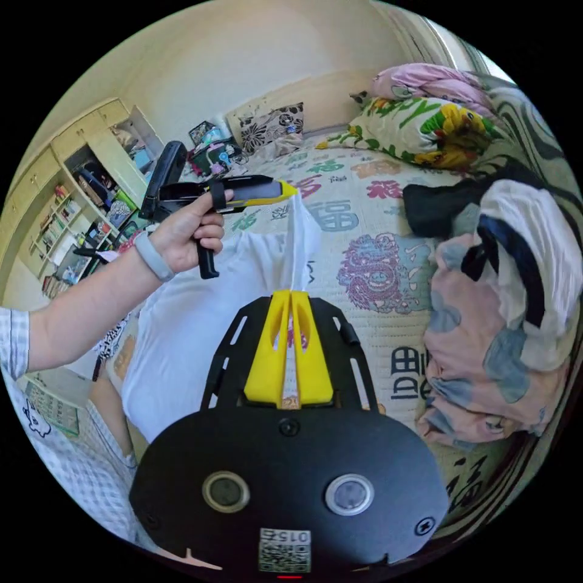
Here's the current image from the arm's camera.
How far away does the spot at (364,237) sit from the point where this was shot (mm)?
Approx. 311 mm.
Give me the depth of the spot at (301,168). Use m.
Approx. 0.670 m.
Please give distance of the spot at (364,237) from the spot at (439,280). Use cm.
Approx. 16.9 cm.
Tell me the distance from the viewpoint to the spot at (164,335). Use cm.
Approx. 37.6 cm.
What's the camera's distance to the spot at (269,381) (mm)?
Approx. 63 mm.
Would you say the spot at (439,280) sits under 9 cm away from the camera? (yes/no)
No.
